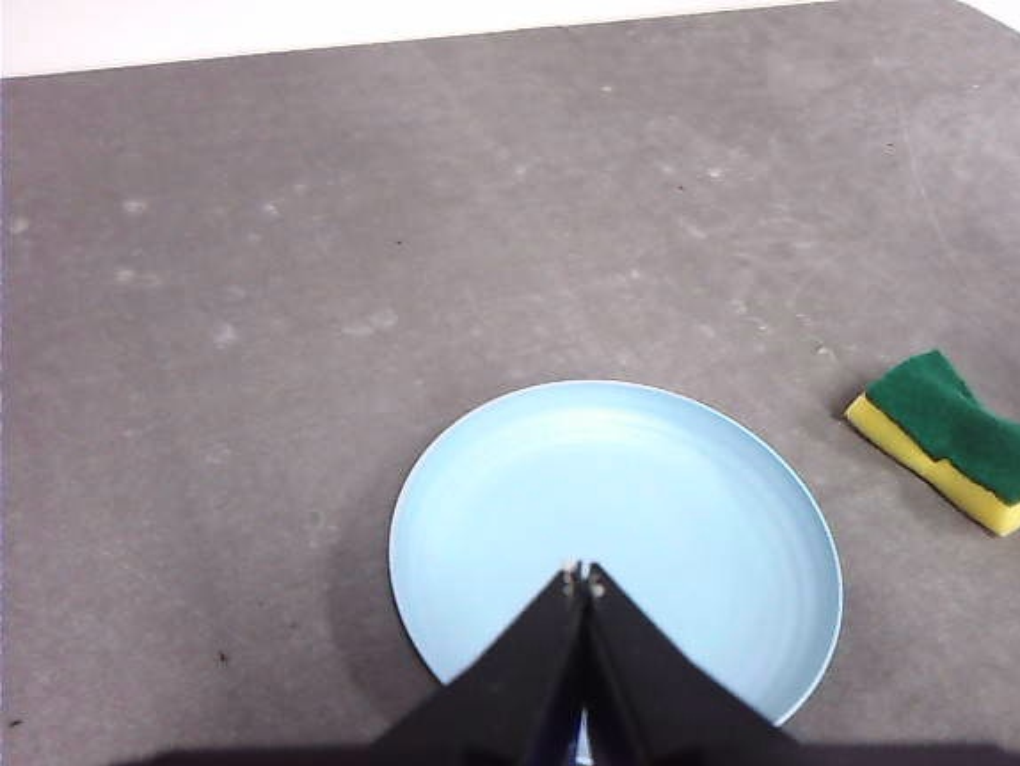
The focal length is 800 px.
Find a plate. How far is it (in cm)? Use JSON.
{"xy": [629, 478], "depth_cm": 41.6}
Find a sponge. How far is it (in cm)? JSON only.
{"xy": [1001, 470], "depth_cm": 41.5}
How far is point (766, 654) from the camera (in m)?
0.353
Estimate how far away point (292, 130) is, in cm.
61.8
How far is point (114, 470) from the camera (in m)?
0.384
